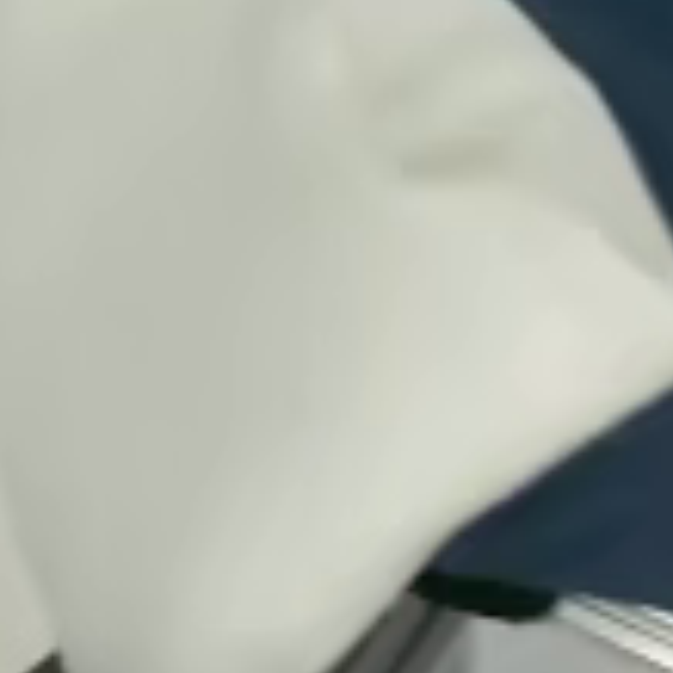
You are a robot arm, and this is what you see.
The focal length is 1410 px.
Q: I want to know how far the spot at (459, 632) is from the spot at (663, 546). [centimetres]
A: 6.9
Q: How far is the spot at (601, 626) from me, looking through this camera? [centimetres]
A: 47.6
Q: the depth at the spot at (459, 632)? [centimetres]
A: 47.4
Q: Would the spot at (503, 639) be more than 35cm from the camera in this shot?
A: yes
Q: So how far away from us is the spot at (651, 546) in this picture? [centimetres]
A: 46.4
